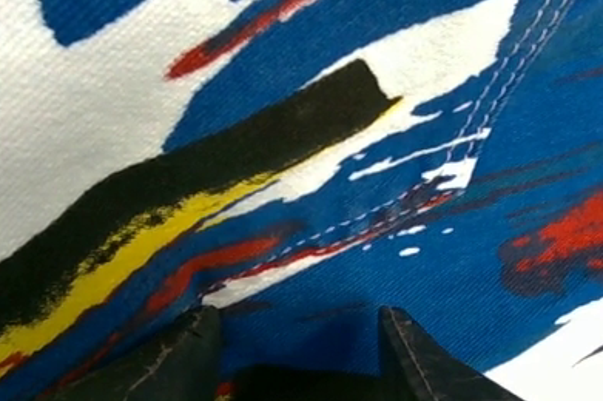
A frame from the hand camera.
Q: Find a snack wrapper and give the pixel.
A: Not in the image.
Q: Can the camera see the fabric right now? Answer yes or no.
A: Yes.
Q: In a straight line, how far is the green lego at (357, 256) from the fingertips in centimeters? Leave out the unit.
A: Not in the image.
